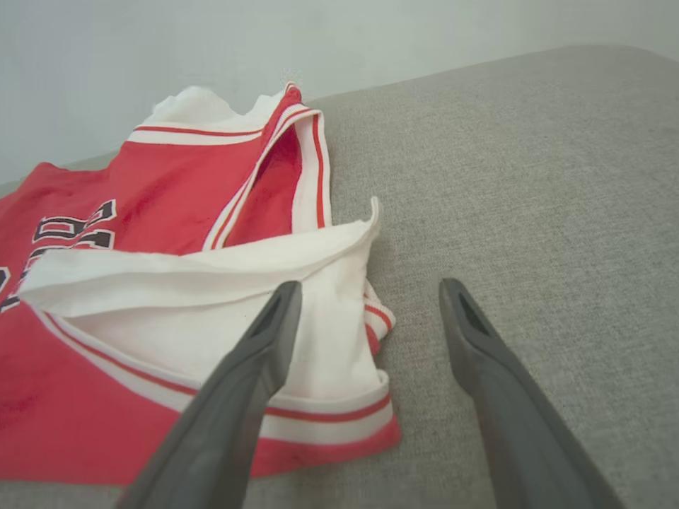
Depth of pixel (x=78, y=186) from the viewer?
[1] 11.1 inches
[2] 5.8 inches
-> 1
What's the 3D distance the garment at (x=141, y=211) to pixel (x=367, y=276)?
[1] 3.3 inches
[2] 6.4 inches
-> 2
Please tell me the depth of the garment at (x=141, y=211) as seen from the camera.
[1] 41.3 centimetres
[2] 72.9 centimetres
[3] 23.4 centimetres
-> 3
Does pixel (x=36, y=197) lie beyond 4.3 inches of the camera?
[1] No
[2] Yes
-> 2
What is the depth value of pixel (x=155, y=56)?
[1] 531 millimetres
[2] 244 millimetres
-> 1
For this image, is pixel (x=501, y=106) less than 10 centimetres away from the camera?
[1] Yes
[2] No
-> 2
